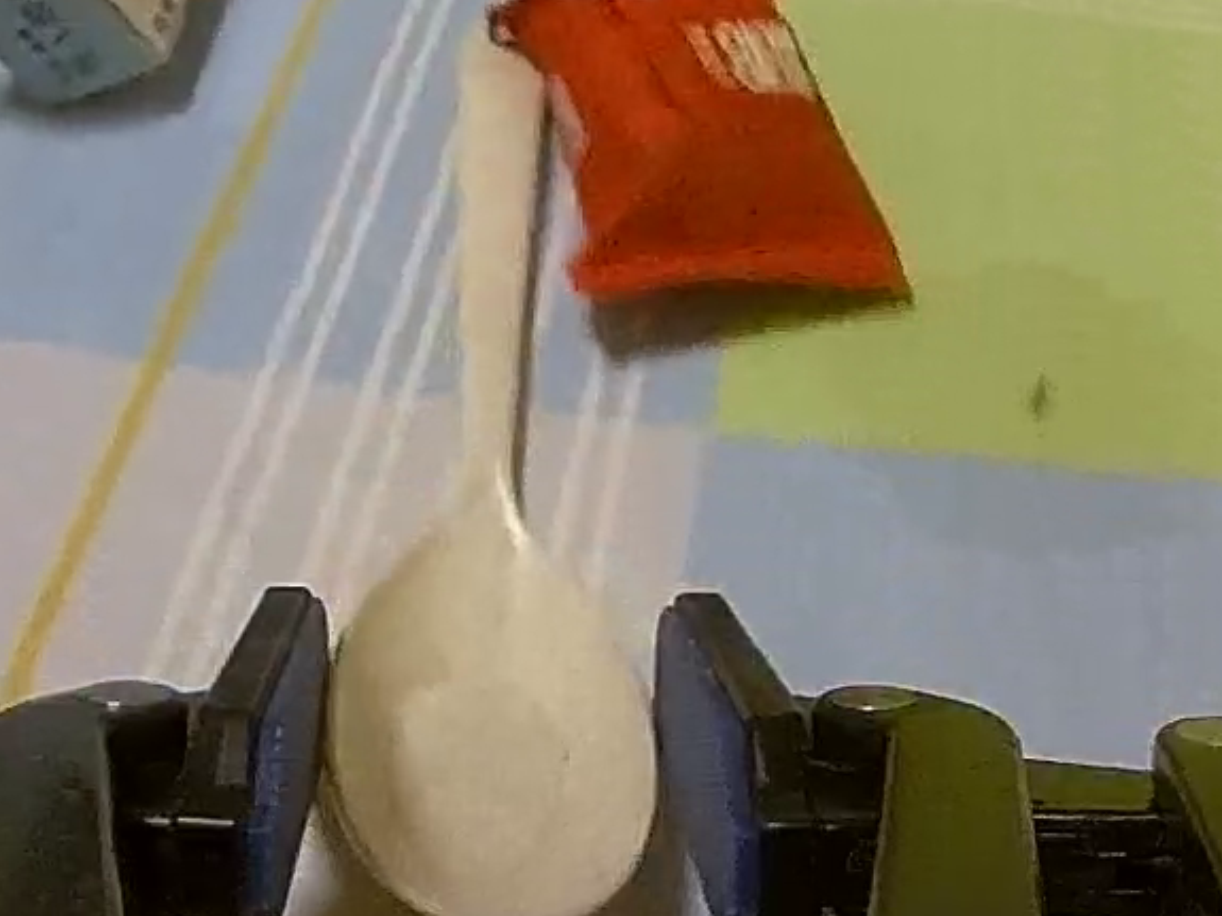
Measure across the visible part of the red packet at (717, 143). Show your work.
Real span ≈ 3.8 cm
Opposite edges: (574, 191), (828, 108)
Span in pixels = √((828 − 574)² + (191 − 108)²) = 267 px
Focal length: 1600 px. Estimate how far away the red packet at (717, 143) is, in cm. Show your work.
Distance from the camera = focal length × real span ÷ span in pixels = 1600 × 3.8 ÷ 267 = 22.8 cm
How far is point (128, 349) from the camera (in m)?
0.220
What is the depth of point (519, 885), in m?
0.129
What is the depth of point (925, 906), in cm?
7.2
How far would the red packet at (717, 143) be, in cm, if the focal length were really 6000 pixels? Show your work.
Distance from the camera = focal length × real span ÷ span in pixels = 6000 × 3.8 ÷ 267 = 85.4 cm
